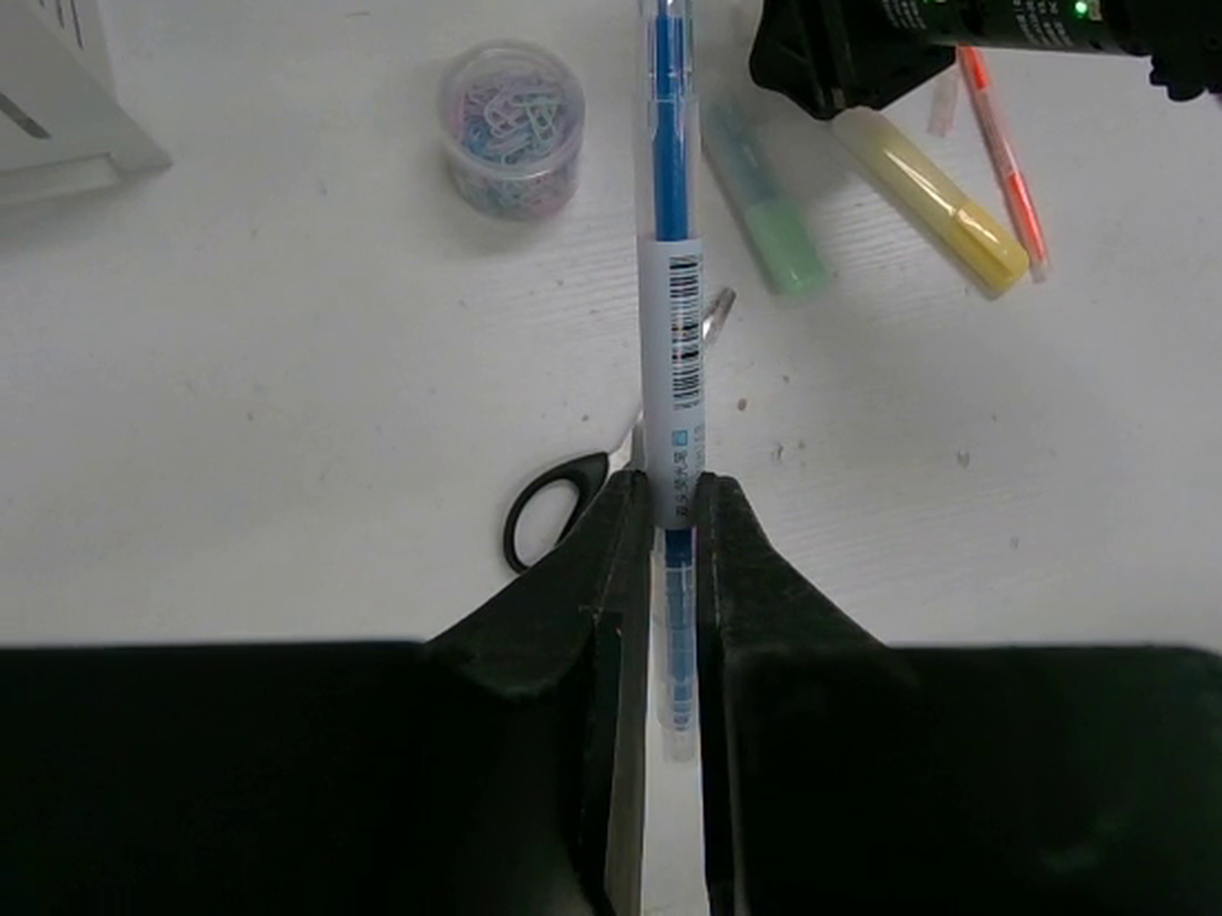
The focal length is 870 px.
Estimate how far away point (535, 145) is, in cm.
35.2
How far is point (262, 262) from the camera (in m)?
0.369
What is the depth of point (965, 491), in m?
0.406
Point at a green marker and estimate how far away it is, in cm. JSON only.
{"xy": [766, 218], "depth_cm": 40.2}
